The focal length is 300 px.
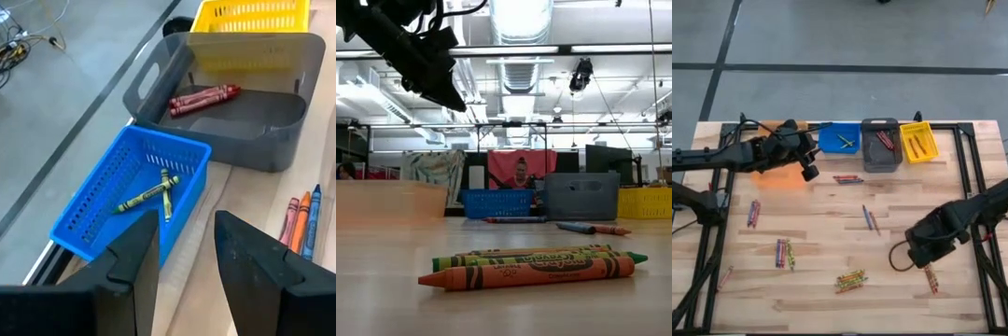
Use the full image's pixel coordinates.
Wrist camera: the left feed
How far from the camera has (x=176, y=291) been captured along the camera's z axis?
0.29 m

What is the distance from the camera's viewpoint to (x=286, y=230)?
285 mm

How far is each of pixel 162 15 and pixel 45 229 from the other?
67.93 inches

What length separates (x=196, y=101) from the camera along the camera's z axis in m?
0.41

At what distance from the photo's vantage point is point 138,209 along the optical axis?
349 millimetres

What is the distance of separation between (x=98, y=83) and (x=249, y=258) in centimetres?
203.6

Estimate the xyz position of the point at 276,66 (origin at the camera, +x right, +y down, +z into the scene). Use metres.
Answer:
(0.135, -0.127, 0.384)

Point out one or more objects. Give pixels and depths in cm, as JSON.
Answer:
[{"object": "blue bin", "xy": [138, 190], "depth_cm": 36.3}]

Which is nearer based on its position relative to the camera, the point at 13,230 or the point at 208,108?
the point at 208,108

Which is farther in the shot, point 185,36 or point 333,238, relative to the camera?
point 185,36

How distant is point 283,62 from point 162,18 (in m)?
2.09

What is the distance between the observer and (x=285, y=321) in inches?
2.35

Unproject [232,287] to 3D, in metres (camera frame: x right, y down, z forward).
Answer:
(0.018, 0.034, 0.087)

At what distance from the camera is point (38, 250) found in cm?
135.6

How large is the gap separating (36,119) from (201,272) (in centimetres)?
190.5

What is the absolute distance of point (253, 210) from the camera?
31.4 cm

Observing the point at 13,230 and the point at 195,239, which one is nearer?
the point at 195,239

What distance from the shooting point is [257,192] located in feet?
1.06
